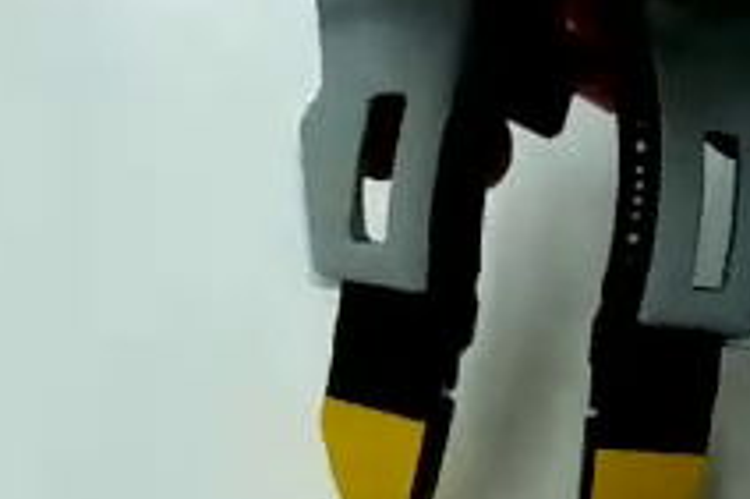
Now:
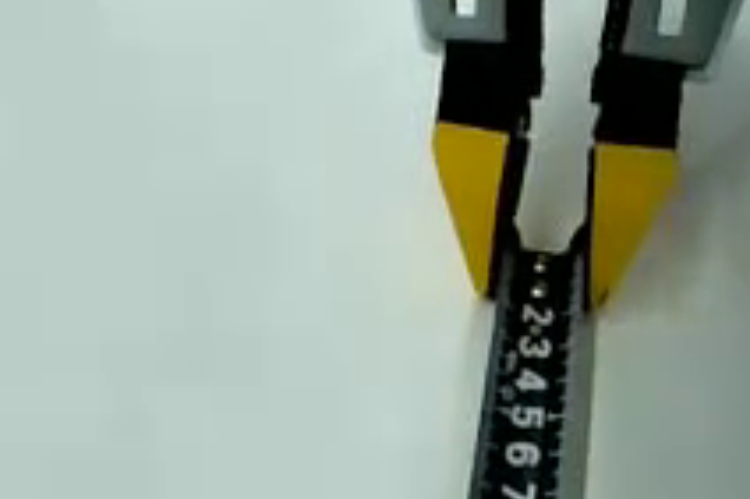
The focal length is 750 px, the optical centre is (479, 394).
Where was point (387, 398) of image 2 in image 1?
hidden
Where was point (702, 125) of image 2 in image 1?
hidden
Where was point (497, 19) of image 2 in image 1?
moved
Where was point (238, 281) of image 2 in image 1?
[227, 278]
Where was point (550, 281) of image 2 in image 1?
moved
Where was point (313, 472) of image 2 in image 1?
[303, 472]
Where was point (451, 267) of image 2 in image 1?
hidden
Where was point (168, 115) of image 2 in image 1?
[155, 110]
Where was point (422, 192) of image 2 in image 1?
hidden
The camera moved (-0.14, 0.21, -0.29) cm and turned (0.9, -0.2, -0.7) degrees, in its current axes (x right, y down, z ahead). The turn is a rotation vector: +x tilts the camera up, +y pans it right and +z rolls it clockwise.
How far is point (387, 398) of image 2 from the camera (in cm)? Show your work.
Same point in image 1: hidden, so can't triangulate
Estimated depth ≈ 20.0 cm
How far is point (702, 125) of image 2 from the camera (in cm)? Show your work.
Same point in image 1: hidden, so can't triangulate
Estimated depth ≈ 26.4 cm
